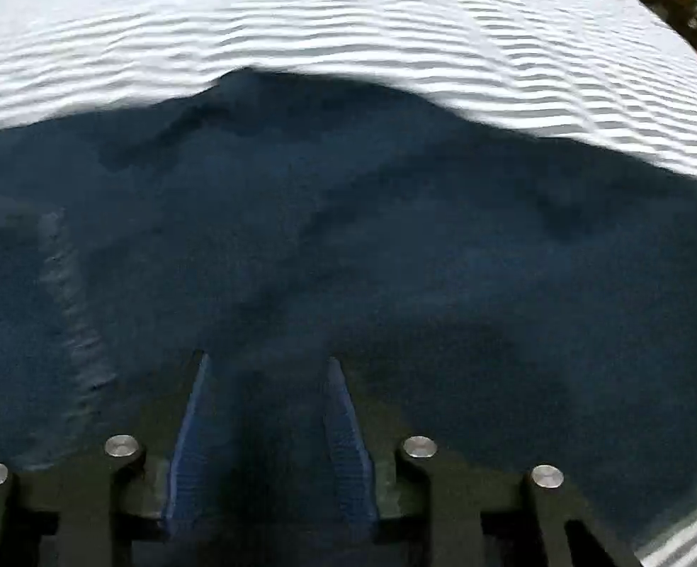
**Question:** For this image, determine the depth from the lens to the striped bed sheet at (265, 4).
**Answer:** About 30.1 centimetres.

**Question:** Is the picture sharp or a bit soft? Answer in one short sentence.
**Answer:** The picture is a bit soft and grainy.

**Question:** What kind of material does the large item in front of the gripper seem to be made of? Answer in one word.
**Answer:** Fabric

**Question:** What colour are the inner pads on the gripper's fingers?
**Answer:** Blue

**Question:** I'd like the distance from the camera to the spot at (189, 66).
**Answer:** Looks like 23.8 centimetres.

